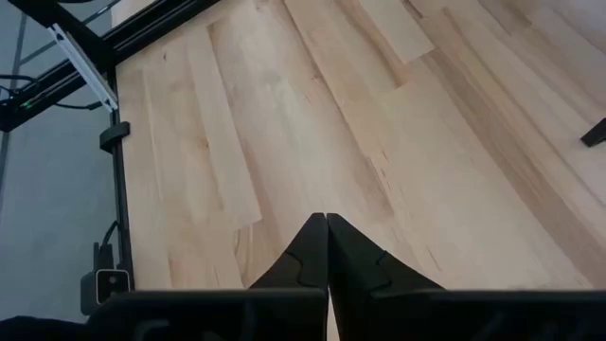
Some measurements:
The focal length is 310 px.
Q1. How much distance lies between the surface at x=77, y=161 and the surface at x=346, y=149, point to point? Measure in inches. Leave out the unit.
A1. 18

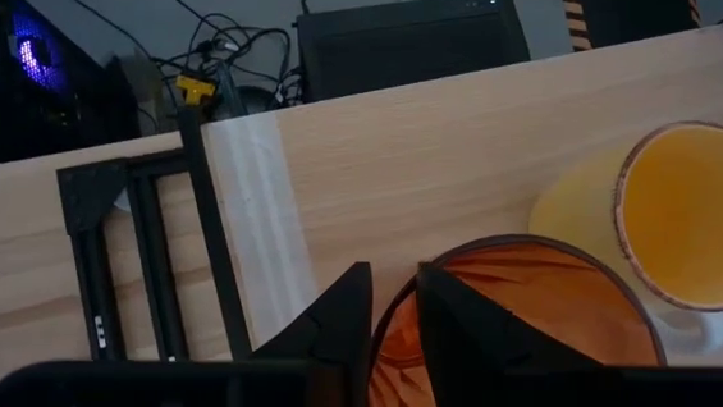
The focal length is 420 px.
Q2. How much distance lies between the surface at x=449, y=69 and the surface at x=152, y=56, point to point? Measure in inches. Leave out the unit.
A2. 37

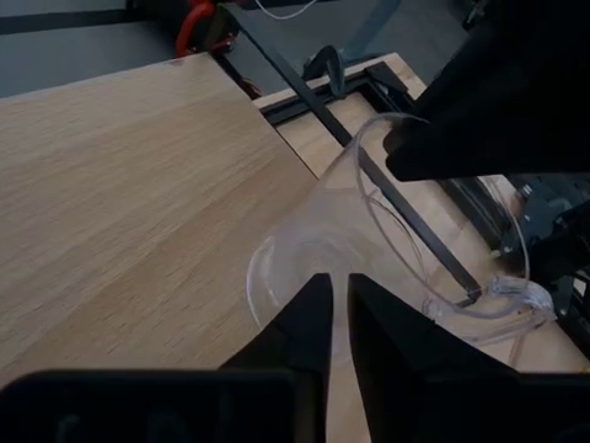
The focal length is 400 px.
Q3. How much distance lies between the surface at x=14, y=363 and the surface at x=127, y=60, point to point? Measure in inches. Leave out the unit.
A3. 66

